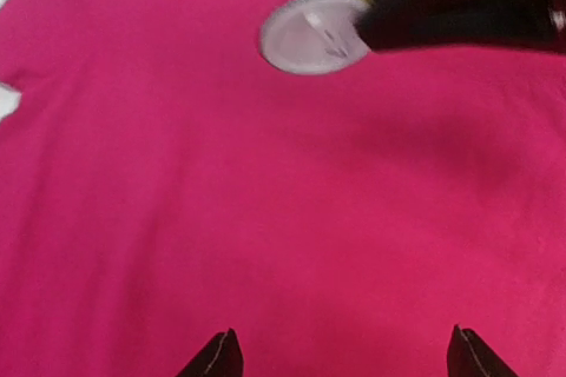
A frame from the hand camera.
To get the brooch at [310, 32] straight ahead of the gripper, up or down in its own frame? up
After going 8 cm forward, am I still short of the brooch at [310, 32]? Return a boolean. false
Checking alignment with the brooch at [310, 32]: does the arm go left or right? left
